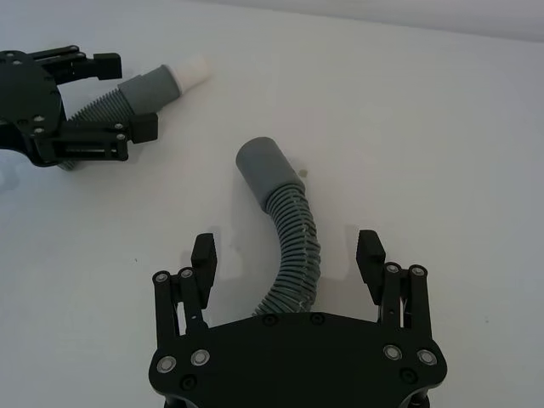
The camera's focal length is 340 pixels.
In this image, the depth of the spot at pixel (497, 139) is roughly two hundred millimetres.
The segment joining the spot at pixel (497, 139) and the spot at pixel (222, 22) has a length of two hundred thirty millimetres.
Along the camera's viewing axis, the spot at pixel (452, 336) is one hundred fifty-two millimetres out.
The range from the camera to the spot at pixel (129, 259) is one hundred eighty-seven millimetres.
